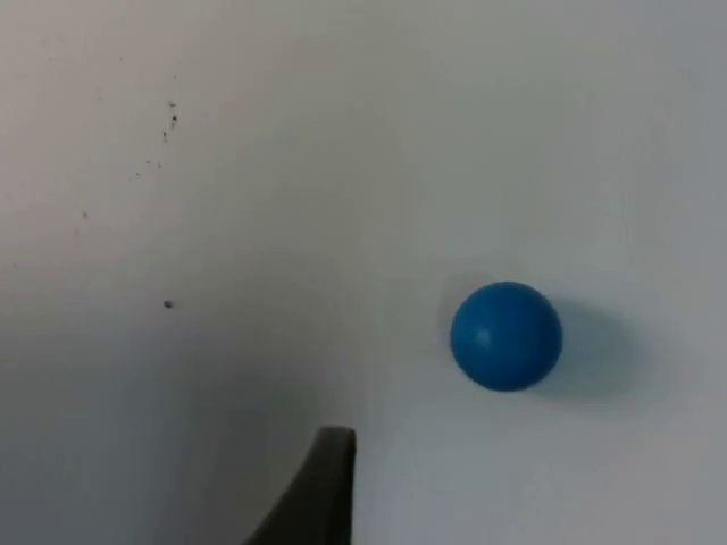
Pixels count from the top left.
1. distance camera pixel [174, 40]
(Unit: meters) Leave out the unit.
0.309
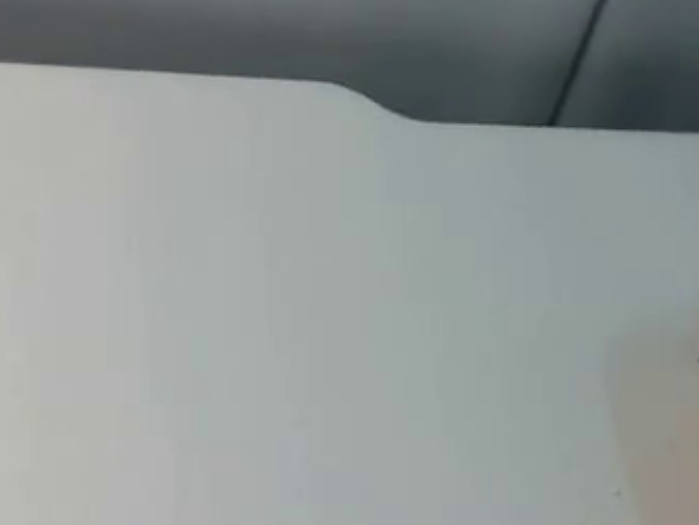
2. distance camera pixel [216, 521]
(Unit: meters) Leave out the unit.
0.543
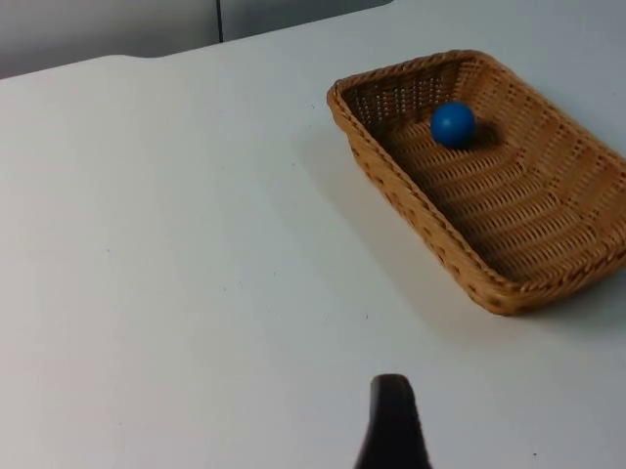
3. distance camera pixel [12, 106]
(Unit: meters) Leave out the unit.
0.671
